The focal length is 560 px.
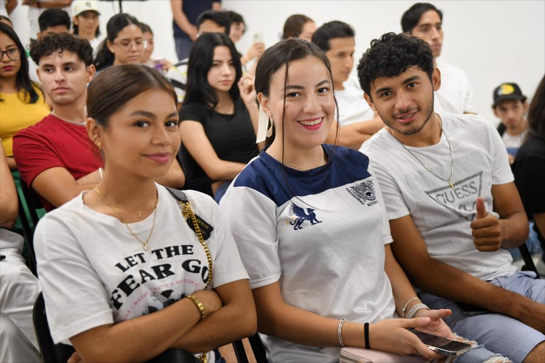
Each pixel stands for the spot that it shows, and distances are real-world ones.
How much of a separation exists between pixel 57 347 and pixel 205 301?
36cm

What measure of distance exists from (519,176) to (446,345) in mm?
1043

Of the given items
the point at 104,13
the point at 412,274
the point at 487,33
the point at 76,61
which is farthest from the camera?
the point at 104,13

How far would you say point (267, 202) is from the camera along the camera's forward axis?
1521 millimetres

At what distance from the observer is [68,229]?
1.26 m

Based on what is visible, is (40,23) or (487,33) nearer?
(40,23)

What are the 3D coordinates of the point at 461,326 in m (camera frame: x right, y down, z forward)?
(0.61, 0.47, 1.81)

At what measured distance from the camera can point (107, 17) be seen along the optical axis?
5.59 m

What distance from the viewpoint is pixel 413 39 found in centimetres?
195

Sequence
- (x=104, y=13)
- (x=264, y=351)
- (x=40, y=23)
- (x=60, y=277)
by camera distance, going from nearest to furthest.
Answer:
(x=60, y=277)
(x=264, y=351)
(x=40, y=23)
(x=104, y=13)

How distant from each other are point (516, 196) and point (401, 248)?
0.54m

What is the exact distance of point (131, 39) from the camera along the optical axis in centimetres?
338

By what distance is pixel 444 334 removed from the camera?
152 centimetres

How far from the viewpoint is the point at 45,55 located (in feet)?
7.82

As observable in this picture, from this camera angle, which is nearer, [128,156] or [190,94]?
[128,156]

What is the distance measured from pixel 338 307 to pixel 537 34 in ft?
12.4

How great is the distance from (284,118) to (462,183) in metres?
0.73

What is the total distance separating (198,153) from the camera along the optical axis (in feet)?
8.46

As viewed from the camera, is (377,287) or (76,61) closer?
(377,287)

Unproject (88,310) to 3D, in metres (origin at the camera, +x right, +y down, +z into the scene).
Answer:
(-0.40, 0.28, 1.21)

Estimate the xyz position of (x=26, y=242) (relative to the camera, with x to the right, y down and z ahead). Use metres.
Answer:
(-0.92, 0.23, 2.11)

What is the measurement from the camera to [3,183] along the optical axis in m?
2.02

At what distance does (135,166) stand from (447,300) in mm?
1156
